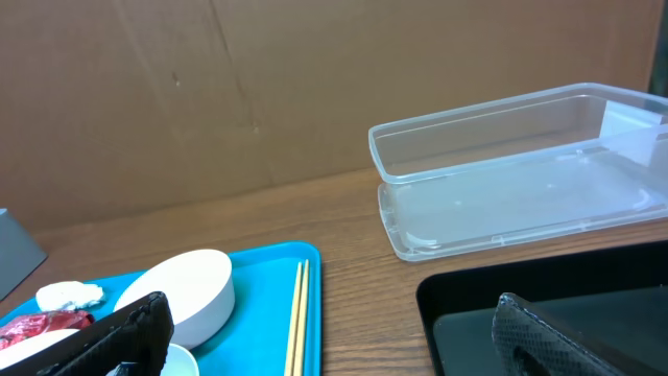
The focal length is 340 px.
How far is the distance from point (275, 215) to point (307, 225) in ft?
0.248

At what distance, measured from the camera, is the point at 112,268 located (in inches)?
20.10

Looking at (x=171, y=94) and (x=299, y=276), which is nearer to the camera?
(x=299, y=276)

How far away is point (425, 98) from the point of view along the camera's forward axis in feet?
1.912

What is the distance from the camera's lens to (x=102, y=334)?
2.70 inches

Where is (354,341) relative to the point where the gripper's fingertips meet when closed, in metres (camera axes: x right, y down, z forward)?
(0.021, 0.104, 0.210)

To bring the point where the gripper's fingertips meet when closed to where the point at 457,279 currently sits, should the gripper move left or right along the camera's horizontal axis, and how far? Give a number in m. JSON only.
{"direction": "right", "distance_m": 0.109}

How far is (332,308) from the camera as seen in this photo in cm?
34.5

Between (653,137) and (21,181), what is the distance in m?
0.968

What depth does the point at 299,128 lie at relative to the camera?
23.86 inches

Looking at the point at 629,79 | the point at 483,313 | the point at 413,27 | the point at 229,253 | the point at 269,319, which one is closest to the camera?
the point at 483,313

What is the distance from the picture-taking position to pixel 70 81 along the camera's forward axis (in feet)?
1.853

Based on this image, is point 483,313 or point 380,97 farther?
point 380,97

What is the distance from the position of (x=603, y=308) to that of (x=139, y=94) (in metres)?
0.679

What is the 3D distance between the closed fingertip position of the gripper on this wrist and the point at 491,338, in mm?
239

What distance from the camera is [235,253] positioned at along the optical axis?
1.450ft

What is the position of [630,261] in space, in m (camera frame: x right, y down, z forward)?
(0.248, 0.062, 0.277)

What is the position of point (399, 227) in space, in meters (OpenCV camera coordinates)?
(0.078, 0.046, 0.386)

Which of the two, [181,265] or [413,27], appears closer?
[181,265]

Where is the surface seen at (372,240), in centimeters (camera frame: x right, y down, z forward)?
(5.3, 6.9, 43.6)

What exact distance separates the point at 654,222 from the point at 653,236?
0.082 feet

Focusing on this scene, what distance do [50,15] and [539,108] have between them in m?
0.746

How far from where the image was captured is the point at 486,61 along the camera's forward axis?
554 mm

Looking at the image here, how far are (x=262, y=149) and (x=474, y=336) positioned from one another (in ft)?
1.523

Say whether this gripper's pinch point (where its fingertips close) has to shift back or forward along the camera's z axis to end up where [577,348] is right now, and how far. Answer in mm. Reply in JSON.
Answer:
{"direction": "back", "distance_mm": 31}

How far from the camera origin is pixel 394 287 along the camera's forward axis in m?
0.353

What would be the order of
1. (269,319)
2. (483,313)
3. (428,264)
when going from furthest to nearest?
(428,264) → (269,319) → (483,313)
